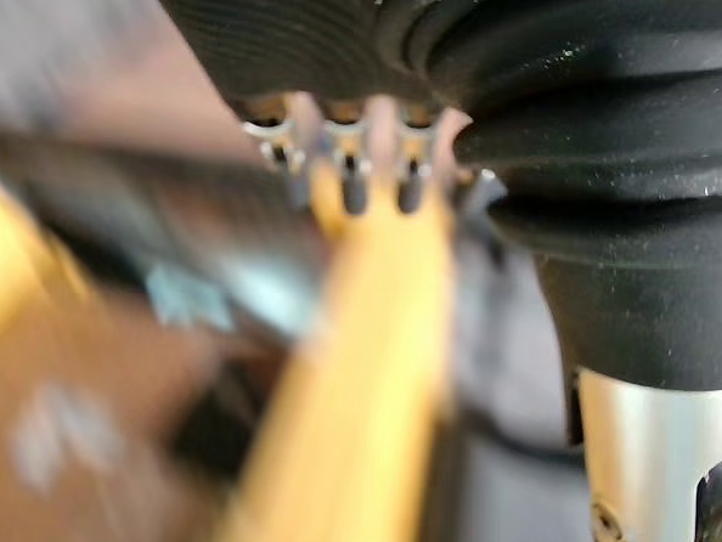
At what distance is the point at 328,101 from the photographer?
9.3cm

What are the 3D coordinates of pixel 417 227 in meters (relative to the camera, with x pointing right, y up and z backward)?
(0.036, 0.028, -0.235)

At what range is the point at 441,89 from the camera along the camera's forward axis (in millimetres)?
63

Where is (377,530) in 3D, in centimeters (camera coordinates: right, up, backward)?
(0.7, -10.4, -14.3)

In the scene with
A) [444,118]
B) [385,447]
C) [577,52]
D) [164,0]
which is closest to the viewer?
[577,52]

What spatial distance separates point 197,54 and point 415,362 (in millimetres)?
151

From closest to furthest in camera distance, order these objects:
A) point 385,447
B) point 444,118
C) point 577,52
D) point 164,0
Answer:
1. point 577,52
2. point 164,0
3. point 444,118
4. point 385,447

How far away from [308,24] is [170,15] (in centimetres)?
2.8

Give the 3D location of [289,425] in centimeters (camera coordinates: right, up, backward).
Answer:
(-3.2, -7.1, -16.6)

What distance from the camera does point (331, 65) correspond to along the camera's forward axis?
0.261 ft

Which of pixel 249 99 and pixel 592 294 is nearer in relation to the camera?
pixel 592 294

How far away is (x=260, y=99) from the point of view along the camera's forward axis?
9.7 cm

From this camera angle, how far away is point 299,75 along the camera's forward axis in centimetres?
8.5

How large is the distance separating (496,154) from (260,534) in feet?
0.525

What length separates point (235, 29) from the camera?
2.96 inches

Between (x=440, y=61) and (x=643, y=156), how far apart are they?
32 millimetres

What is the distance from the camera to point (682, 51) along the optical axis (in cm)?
4.1

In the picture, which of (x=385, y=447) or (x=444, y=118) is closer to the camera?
(x=444, y=118)

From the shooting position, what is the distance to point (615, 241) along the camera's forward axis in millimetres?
49

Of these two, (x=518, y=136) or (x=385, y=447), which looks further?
(x=385, y=447)

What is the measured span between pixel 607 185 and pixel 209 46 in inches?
3.20

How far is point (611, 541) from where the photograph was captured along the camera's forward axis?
0.068m
